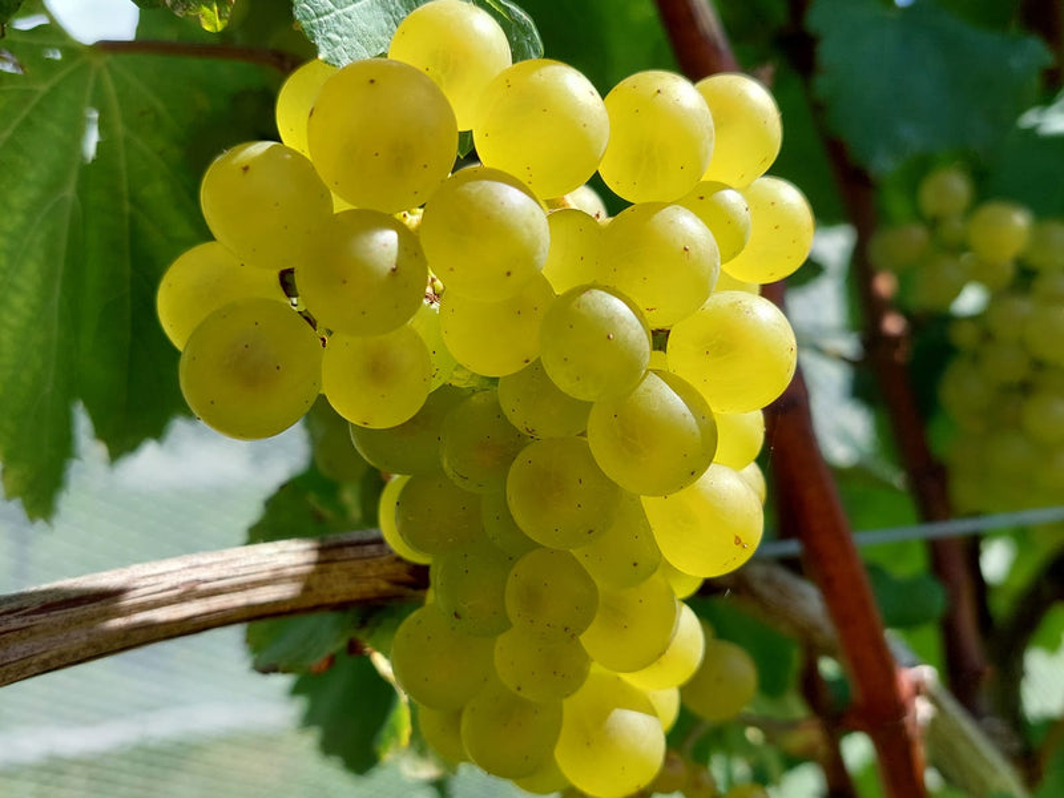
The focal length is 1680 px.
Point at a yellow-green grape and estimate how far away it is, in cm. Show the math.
Location: (382, 134)
Opposite edges: (346, 67), (419, 204)
Apparent size = √((419 - 346)² + (204 - 67)²) = 155 px
Actual size ≈ 1.4 cm
Depth = focal length · actual size / apparent size = 1680 · 1.4 / 155 = 15.2 cm
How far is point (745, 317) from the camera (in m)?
0.17
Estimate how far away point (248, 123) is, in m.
0.22
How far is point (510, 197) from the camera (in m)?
0.15
